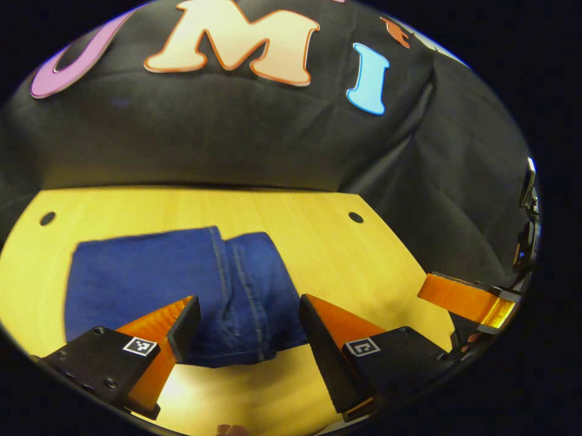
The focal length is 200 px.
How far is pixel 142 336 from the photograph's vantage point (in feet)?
0.181

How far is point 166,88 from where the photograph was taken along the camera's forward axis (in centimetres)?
15.7

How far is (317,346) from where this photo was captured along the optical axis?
91 millimetres

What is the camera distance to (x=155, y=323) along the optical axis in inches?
2.88

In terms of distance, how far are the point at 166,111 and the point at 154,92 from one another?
0.038 meters

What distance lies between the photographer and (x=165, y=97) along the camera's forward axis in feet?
0.545

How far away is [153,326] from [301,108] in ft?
1.066

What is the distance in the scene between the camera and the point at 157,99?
0.163 m

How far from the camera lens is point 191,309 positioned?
0.108m

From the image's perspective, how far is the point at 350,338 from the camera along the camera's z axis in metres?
0.077

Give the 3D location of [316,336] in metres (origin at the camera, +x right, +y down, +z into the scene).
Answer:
(0.019, 0.079, 0.096)

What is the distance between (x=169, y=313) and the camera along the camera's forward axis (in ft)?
0.295

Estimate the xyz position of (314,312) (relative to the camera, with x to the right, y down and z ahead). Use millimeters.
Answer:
(18, 67, 110)

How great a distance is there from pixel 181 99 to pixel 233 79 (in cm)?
7.4

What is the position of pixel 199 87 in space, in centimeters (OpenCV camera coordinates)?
(-10.4, -19.2, 17.3)
